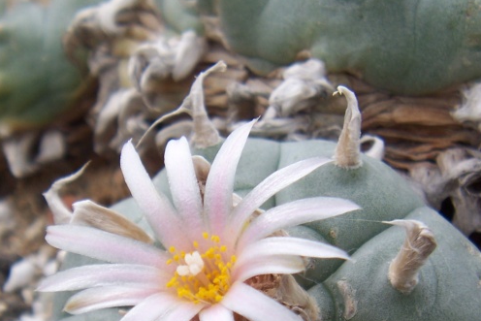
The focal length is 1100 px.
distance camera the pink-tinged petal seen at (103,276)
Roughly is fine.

8 centimeters.

